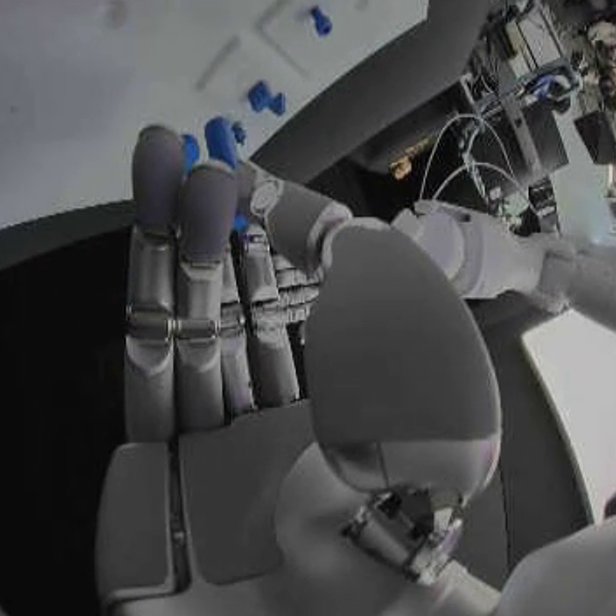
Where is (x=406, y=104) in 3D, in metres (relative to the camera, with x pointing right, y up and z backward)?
(0.253, 0.394, -0.462)

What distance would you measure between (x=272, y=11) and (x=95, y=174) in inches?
7.82

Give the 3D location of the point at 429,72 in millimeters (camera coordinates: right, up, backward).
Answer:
(251, 363, -334)

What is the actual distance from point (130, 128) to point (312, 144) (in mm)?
380

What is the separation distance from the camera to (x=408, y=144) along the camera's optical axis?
123.9cm

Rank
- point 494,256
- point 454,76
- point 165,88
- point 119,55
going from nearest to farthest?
1. point 119,55
2. point 165,88
3. point 494,256
4. point 454,76

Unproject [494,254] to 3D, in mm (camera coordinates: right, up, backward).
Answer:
(280, 54, -286)

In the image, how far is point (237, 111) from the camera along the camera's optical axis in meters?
0.211

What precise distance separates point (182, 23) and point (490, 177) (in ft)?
4.677

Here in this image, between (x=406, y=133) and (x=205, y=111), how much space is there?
131.9 cm

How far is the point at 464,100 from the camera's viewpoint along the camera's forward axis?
799mm

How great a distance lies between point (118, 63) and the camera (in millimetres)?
84

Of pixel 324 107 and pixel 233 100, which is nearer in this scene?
pixel 233 100

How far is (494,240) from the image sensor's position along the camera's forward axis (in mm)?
287

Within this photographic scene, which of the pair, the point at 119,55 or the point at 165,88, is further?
the point at 165,88

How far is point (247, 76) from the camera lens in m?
0.169

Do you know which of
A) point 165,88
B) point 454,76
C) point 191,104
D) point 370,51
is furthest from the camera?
point 454,76

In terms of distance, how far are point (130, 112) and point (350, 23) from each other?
21.2cm

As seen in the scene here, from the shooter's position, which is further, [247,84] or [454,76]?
[454,76]

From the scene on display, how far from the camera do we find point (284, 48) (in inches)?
6.11

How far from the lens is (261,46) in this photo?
0.144 metres

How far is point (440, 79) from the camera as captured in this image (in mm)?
383

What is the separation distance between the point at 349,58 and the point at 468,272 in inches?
11.14
